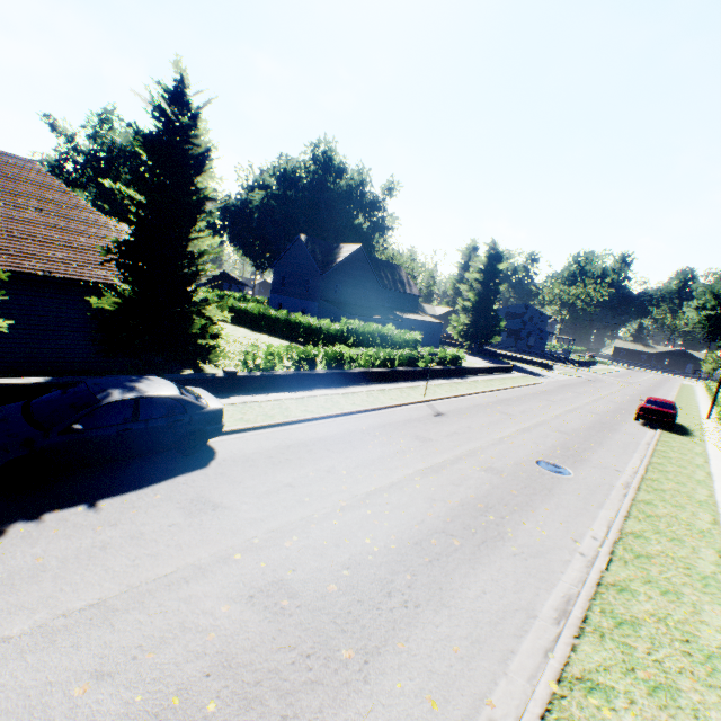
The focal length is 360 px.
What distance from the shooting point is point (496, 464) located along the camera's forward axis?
1170 cm

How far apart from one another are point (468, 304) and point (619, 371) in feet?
122

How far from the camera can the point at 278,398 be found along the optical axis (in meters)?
14.4

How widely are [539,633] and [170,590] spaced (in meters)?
5.43

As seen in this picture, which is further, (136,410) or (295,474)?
(295,474)

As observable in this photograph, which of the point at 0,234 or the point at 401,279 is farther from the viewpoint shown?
the point at 401,279

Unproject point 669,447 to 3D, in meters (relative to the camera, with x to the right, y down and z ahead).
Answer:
(14.84, 4.19, 17.30)

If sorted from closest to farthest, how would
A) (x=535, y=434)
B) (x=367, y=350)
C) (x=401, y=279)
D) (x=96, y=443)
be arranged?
(x=96, y=443) < (x=535, y=434) < (x=367, y=350) < (x=401, y=279)

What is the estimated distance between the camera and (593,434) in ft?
58.3

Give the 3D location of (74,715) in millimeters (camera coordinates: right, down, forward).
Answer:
(-2776, 3455, 3504)

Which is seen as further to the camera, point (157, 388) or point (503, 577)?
point (157, 388)

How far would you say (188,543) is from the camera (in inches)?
236

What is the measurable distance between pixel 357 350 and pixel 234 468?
483 inches

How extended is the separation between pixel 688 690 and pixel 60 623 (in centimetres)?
809

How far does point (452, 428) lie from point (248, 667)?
11673mm

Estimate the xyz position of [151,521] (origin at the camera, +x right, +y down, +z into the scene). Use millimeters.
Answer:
(-3689, 2834, 6363)

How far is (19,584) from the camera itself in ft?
15.6

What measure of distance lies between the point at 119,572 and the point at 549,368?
49376 mm

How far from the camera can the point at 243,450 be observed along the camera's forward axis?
9695mm

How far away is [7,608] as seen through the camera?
4.41 meters

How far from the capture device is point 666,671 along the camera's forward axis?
501cm

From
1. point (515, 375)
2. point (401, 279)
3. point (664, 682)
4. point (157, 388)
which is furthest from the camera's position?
point (401, 279)

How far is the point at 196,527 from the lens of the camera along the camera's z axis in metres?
6.39
